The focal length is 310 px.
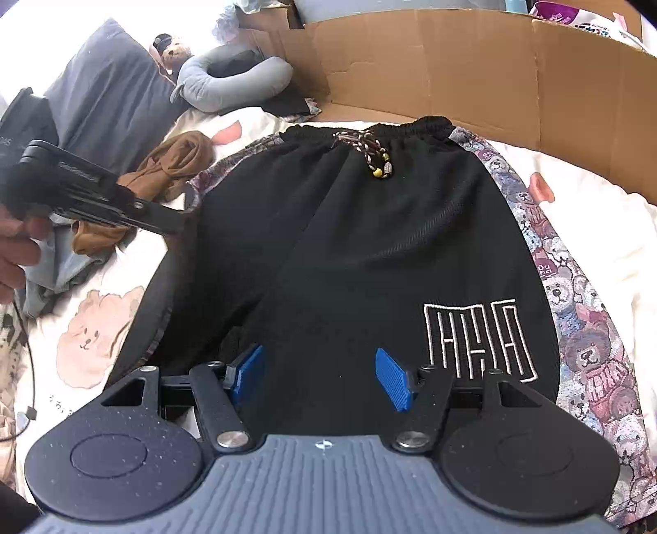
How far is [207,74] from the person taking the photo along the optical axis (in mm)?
590

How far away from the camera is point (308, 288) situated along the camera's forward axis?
0.283m

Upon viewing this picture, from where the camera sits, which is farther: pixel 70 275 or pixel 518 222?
pixel 70 275

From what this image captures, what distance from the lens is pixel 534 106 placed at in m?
0.302

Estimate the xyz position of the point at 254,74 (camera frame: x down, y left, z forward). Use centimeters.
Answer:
(-46.4, 16.7, 56.4)

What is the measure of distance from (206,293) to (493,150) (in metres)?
0.394

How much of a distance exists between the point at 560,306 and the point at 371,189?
250 mm

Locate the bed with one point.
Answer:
[595, 229]

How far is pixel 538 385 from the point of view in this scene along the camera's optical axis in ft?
0.576

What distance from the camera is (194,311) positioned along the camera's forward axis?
0.925ft

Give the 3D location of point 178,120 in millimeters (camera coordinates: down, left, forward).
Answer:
(-402, 378, 627)

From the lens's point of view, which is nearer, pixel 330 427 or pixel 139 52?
pixel 330 427

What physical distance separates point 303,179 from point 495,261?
0.870 ft

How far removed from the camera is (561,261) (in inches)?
8.84

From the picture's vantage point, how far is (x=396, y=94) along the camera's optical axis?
1.659ft

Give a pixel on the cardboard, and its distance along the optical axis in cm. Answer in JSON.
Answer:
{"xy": [472, 61], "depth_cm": 33.3}

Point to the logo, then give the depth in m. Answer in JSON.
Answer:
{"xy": [478, 341], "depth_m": 0.215}

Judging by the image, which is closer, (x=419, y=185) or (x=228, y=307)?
(x=228, y=307)

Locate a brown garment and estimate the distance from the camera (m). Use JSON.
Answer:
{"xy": [164, 173], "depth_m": 0.510}

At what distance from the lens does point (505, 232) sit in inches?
10.47

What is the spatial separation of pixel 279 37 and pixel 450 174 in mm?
591
